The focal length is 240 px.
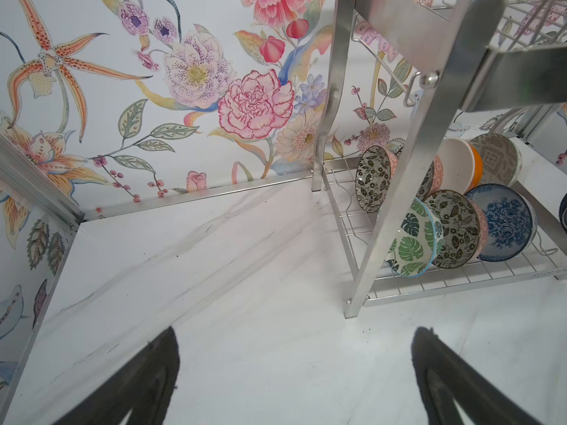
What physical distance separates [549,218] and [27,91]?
0.875 meters

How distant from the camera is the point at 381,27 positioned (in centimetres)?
18.6

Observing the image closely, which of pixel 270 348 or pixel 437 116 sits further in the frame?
pixel 270 348

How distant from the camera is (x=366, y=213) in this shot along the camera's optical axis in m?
0.475

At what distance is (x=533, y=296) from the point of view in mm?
377

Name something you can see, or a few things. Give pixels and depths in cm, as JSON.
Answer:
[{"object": "black-and-white floral bowl", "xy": [454, 228], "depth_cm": 34.8}, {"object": "green-leaf bowl", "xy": [413, 243], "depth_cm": 36.8}, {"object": "orange bowl", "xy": [478, 165], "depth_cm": 38.6}, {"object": "blue-and-white bowl", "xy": [504, 222], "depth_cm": 37.7}]

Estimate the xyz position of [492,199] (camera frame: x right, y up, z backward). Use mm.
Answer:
(351, 20, -380)

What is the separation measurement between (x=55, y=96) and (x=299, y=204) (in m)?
0.450

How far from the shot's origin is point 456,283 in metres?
0.396

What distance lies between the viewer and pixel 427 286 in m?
0.397

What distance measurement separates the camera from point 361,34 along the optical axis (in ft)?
1.407

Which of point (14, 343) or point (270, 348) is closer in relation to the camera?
point (270, 348)

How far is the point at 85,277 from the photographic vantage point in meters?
0.450

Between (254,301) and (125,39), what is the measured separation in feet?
1.406

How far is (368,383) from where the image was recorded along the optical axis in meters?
0.327

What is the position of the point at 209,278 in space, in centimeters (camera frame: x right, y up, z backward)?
(-12.9, -10.9, -43.2)

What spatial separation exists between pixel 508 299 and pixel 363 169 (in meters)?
0.317

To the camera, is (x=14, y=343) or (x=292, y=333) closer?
(x=292, y=333)
